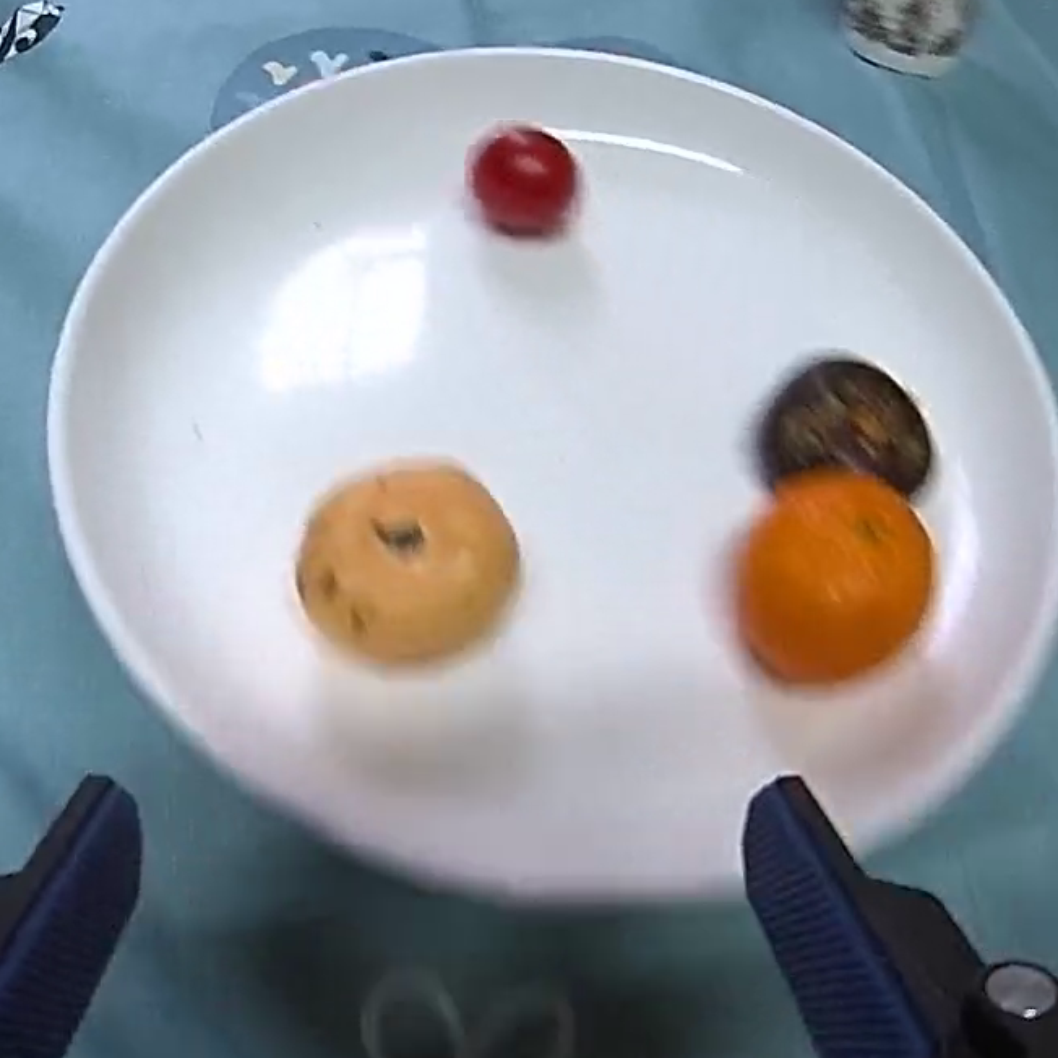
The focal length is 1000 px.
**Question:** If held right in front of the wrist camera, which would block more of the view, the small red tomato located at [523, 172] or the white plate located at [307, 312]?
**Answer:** the white plate

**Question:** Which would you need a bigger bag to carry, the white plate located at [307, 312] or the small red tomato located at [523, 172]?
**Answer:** the white plate

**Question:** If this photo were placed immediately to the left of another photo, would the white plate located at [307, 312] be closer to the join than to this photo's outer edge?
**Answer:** no

